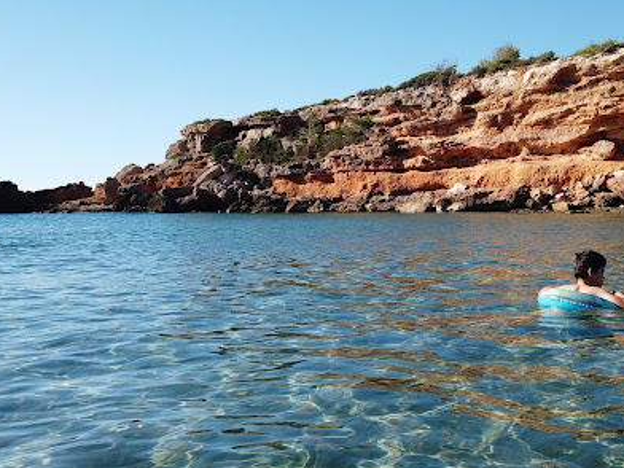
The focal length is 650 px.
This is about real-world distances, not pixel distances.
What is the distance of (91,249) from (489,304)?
16.2 metres

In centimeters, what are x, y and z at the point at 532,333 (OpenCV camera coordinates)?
(243, 110, 702)

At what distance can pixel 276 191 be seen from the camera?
60.2 metres

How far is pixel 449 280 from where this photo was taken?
11.4 metres

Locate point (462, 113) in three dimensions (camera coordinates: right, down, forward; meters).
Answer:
(12.29, -9.82, 52.14)

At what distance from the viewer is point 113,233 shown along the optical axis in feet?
105

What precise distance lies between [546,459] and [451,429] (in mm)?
706

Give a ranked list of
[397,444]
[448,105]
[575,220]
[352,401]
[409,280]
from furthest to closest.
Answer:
[448,105], [575,220], [409,280], [352,401], [397,444]

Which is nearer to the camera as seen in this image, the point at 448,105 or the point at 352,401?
the point at 352,401

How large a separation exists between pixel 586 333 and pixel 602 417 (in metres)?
2.74

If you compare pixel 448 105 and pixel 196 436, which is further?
pixel 448 105

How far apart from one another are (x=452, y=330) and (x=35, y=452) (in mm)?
4546

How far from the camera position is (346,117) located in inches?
2535

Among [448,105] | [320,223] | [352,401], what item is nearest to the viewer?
[352,401]

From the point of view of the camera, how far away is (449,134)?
53.0 meters

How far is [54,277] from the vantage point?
13.9 m

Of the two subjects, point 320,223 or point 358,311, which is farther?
point 320,223

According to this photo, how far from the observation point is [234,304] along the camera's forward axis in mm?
9724

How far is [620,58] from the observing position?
138 ft

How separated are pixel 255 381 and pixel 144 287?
22.5 feet

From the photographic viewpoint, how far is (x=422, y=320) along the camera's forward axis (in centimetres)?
795

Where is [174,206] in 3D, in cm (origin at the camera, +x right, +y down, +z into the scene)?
(-1280, -264, 6225)

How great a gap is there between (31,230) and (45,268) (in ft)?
78.8
